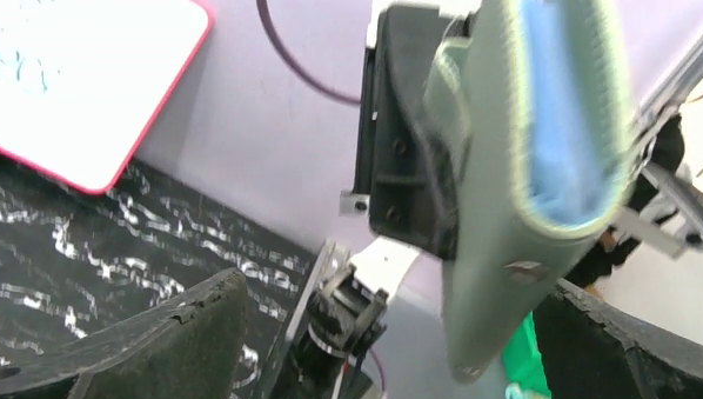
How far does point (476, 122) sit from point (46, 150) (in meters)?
0.671

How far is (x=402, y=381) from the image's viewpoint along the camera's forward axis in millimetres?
697

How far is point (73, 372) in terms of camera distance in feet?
0.250

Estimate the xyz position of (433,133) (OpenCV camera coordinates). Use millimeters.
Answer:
(29, -23, 180)

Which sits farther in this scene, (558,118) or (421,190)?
(421,190)

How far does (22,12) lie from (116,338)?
742 millimetres

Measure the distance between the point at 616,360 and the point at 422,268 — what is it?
804 mm

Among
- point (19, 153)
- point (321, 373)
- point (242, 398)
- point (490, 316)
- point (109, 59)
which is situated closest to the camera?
point (490, 316)

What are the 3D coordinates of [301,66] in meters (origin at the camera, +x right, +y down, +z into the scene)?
(-0.071, -0.193, 0.760)

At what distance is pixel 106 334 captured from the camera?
3.81 inches

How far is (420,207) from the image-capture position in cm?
18.4

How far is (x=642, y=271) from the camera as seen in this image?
2.845 m

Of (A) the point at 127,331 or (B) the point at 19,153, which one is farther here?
(B) the point at 19,153

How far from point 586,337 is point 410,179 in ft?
0.352

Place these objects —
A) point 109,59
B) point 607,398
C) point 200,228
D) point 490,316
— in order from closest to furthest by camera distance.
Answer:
point 607,398 < point 490,316 < point 109,59 < point 200,228

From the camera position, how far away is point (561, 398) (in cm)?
11.5

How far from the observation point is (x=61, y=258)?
0.592 meters

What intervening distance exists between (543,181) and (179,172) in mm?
821

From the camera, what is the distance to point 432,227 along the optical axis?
6.49 inches

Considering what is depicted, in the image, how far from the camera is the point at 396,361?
727 mm

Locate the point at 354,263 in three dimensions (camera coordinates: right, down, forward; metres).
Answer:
(0.005, 0.071, 0.566)

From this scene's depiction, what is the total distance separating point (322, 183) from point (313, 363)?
32.4 centimetres

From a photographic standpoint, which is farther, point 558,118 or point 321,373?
point 321,373
